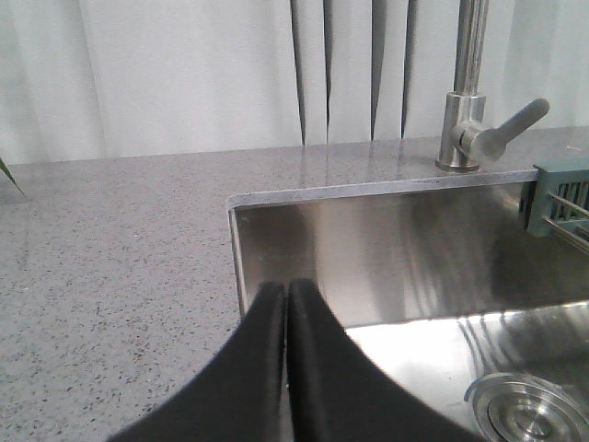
**Question:** Please report the distance between the lens and the spot at pixel (225,145). Reply in plain English.
**Answer:** The depth of the spot at pixel (225,145) is 66.3 cm.

**Question:** What is the distance between the camera and the spot at pixel (583,378)? Reply in plain English.
**Answer:** From the viewpoint of this photo, the spot at pixel (583,378) is 51.3 cm away.

**Question:** Checking: how far is the spot at pixel (155,421) from my camera right now? Reply in plain English.
**Answer:** The camera is separated from the spot at pixel (155,421) by 6.1 cm.

**Question:** Distance from the spot at pixel (222,157) to the spot at pixel (491,227)? Reply in plain English.
**Answer:** The spot at pixel (222,157) lies at a distance from the spot at pixel (491,227) of about 36.4 cm.

**Question:** how far apart the spot at pixel (292,263) and the spot at pixel (225,145)
Reply in plain English.
**Answer:** The spot at pixel (292,263) and the spot at pixel (225,145) are 21.7 cm apart.

**Question:** Find the distance between the spot at pixel (222,157) and the camera. Reply in plain English.
**Answer:** In camera coordinates, the spot at pixel (222,157) has a depth of 63.4 cm.

**Question:** What's the camera's distance to the spot at pixel (491,227)? Reply in plain English.
**Answer:** The distance between the lens and the spot at pixel (491,227) is 57.4 cm.

